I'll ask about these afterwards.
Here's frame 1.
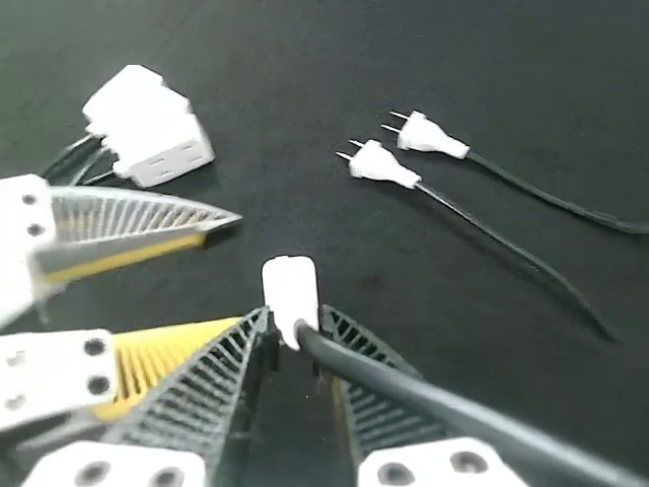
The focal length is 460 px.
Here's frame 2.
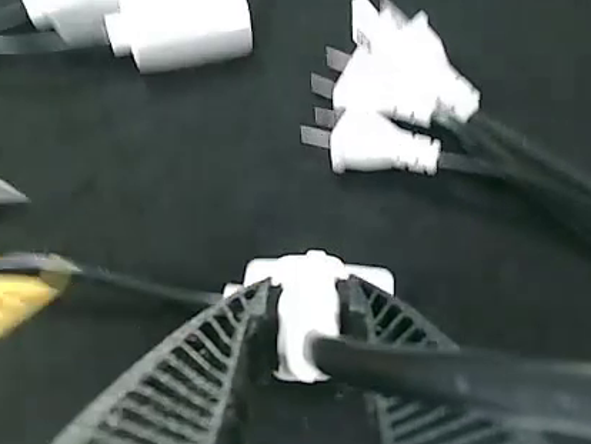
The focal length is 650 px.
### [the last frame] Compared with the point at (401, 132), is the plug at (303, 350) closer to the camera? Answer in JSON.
{"value": true}

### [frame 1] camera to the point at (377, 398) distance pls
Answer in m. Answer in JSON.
{"value_m": 0.090}

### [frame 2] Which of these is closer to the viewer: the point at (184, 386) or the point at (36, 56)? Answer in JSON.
{"value": "point at (184, 386)"}

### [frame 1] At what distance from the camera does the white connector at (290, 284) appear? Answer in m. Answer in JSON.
{"value_m": 0.126}

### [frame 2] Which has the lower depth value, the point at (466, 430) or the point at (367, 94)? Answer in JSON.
{"value": "point at (466, 430)"}

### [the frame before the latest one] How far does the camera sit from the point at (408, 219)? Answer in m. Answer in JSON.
{"value_m": 0.259}

